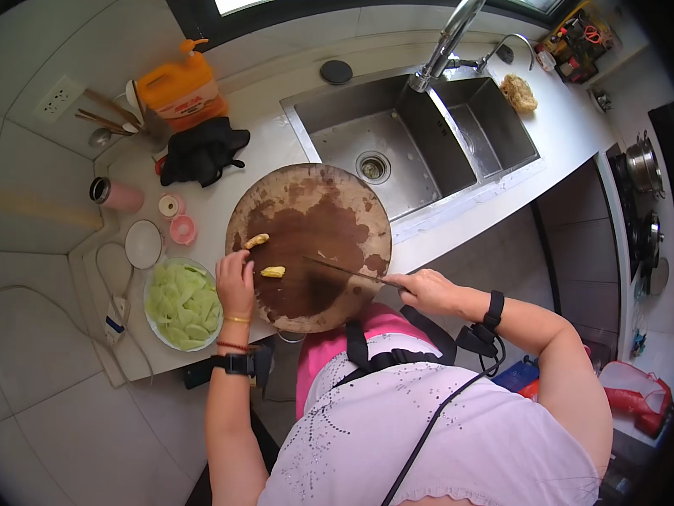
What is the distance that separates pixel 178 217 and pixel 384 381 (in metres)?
0.51

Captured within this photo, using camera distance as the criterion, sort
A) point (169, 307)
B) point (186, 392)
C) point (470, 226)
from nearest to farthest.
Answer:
1. point (169, 307)
2. point (470, 226)
3. point (186, 392)

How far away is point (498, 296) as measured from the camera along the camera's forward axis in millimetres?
344

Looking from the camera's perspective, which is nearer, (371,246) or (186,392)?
(371,246)

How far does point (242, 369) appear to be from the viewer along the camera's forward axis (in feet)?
1.22

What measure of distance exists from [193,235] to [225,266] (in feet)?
0.53

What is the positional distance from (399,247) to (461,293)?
221mm

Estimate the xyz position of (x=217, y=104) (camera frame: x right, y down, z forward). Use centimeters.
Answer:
(-25.7, -33.1, 46.1)

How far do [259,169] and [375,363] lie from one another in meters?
0.46

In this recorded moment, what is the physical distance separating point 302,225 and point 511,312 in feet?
1.33

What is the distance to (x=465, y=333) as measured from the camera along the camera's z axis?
1.144 feet

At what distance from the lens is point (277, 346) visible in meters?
1.25

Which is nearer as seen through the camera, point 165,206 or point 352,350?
point 352,350

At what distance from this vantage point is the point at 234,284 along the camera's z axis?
0.40 m

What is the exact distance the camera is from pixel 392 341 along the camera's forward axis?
377mm

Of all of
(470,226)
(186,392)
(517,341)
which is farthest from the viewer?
(186,392)

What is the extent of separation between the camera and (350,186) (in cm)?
51.9

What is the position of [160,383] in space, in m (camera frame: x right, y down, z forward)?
(-0.549, 0.427, 0.609)

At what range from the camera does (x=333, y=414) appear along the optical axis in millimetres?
250

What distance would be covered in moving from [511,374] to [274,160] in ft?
6.07

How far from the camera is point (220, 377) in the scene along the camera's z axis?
0.35 meters

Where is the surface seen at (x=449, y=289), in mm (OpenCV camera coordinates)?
(176, 57, 376)
